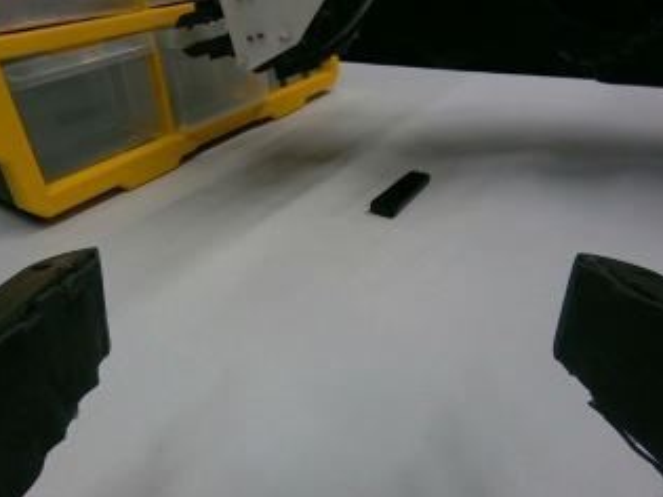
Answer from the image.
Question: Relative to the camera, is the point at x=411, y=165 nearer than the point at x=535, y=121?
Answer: Yep.

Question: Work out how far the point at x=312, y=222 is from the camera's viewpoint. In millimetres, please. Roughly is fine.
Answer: 300

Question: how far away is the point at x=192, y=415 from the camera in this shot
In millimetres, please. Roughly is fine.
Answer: 175

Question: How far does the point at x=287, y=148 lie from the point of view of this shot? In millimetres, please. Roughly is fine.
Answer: 410

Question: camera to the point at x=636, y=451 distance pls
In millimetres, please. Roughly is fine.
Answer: 161

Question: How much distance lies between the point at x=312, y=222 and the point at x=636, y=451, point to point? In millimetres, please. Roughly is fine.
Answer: 199

